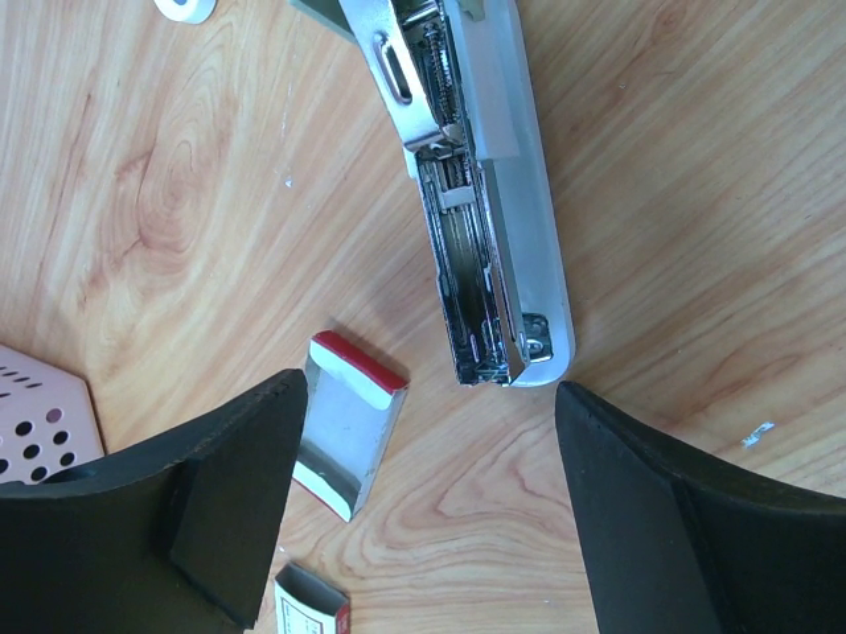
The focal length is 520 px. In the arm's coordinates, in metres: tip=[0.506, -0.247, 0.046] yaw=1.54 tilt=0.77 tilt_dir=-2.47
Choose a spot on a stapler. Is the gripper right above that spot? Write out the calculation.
Stapler: at (447, 65)
Going straight down, the gripper lands at: (466, 361)
Gap right in the image ≈ 0.011 m (measured in the arm's xy plane; from this camera angle, the point appears left of the landing spot)
Gap up in the image ≈ 0.081 m
Image right, in the arm's axes = (cos(yaw), sin(yaw)) = (cos(1.54), sin(1.54)) = (0.031, 1.000)
Image up, in the arm's axes = (-sin(yaw), cos(yaw)) = (-1.000, 0.031)
Move = gap right * image right + gap up * image up = 0.011 * (0.031, 1.000) + 0.081 * (-1.000, 0.031) = (-0.081, 0.014) m
New position = tip + move = (0.506, -0.247) + (-0.081, 0.014) = (0.425, -0.233) m
Length of the move = sqrt((-0.081)^2 + 0.014^2) = 0.082 m
Lined up (within 0.02 m)? 0.082 >= 0.02, so no
